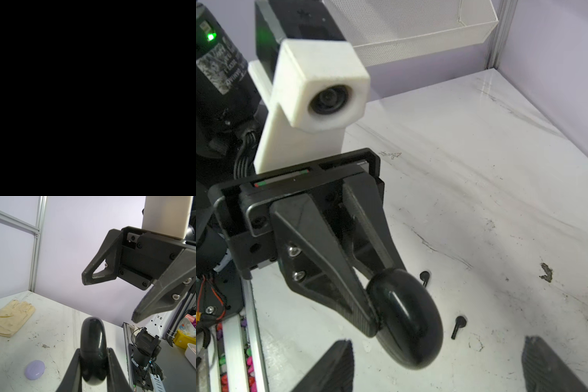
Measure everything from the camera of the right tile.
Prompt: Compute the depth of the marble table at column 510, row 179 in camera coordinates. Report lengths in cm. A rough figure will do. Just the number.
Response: 52

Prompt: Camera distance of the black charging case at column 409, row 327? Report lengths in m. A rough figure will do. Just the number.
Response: 0.12

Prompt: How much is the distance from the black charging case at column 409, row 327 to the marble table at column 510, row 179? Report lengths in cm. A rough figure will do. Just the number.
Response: 48

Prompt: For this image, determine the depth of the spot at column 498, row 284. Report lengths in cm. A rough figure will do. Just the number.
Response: 40

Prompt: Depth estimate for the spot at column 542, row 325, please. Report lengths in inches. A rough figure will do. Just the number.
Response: 14

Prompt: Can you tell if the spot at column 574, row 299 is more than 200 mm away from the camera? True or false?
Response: true

